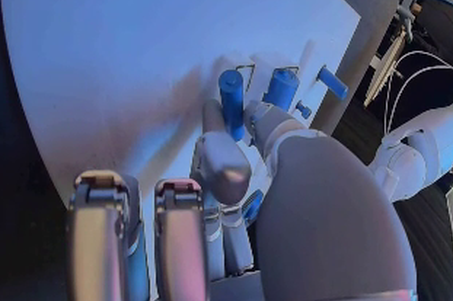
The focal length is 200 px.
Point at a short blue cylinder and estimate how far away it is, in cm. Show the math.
Pixel: (281, 89)
Endpoints: (269, 82), (295, 93)
Apparent size = √((295 − 269)² + (93 − 82)²) = 28 px
Actual size ≈ 2.2 cm
Depth = focal length × actual size ÷ apparent size = 200 × 2.2 ÷ 28 = 15.7 cm
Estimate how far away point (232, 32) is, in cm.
11.5
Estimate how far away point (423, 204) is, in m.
1.610
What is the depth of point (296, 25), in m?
0.159
